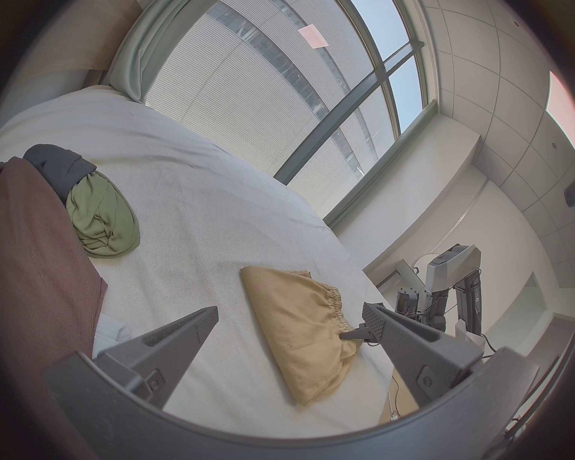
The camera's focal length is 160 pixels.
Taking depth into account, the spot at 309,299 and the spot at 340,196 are 200.3 cm apart.
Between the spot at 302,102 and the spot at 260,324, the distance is 149.6 cm.
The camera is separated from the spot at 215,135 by 96.4 cm.
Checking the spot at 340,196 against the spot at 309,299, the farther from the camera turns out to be the spot at 340,196.
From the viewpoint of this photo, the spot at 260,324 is 23.2 cm away.
